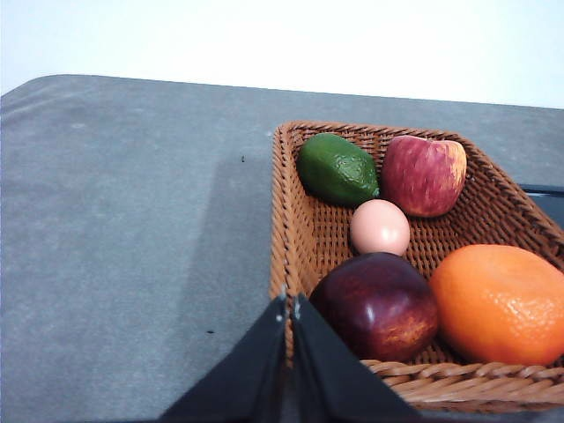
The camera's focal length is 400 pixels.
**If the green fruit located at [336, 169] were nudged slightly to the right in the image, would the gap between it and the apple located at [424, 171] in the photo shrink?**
Yes.

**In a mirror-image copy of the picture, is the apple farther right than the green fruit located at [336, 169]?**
No.

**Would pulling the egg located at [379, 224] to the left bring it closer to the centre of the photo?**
Yes.

